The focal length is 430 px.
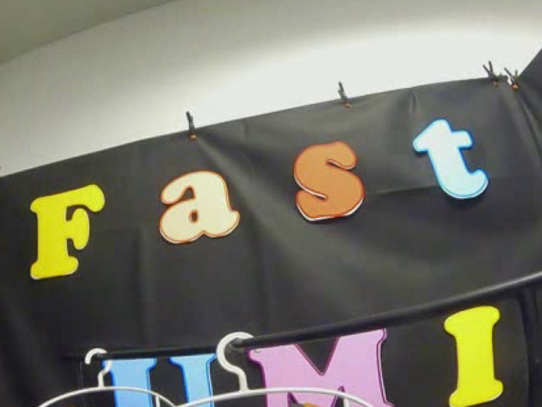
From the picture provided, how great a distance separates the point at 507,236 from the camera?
1056mm

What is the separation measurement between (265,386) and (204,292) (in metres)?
0.328

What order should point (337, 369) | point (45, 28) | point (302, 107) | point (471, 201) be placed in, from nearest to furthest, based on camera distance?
point (337, 369)
point (471, 201)
point (302, 107)
point (45, 28)

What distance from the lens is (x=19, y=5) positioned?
181.3 centimetres

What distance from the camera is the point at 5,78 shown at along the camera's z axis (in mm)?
2019

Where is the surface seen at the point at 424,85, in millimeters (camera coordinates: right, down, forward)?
(545, -450, 1327)

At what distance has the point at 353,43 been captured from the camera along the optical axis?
1832 millimetres

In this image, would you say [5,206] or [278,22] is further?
[278,22]

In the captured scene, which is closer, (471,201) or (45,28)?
(471,201)

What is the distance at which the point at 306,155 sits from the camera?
4.065ft

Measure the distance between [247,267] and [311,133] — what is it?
0.506 meters

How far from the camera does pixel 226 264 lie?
3.644 ft

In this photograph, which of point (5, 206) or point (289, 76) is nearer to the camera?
point (5, 206)

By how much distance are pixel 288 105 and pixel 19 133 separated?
136.9cm

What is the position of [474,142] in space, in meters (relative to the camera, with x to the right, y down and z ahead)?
(0.654, -0.217, 1.204)

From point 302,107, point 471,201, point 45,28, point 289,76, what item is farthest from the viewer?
point 45,28

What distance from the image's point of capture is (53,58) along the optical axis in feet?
6.672

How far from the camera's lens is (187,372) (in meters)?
0.979

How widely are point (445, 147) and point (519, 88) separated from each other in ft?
1.566

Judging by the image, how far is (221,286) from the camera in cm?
108.2

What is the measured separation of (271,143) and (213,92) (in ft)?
2.122

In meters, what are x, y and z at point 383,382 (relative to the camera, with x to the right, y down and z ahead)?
(0.298, 0.483, 0.916)

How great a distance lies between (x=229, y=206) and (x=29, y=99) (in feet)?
4.897
